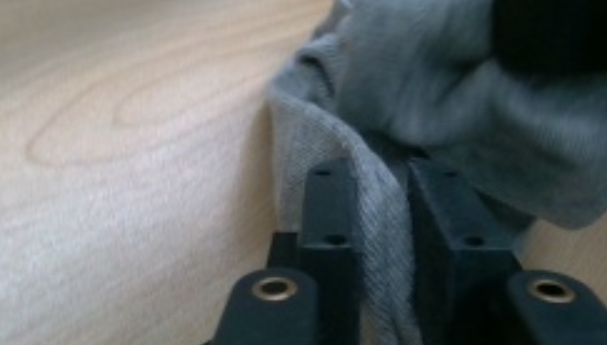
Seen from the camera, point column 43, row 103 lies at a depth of 13.0 cm.
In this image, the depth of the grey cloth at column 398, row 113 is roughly 9.9 cm.
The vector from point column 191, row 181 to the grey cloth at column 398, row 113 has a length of 5.6 cm.
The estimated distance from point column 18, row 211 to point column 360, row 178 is 7.1 cm.
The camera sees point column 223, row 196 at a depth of 13.2 cm.
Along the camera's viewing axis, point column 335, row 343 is 7.3 cm out.
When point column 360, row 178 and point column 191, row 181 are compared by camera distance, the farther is point column 191, row 181.
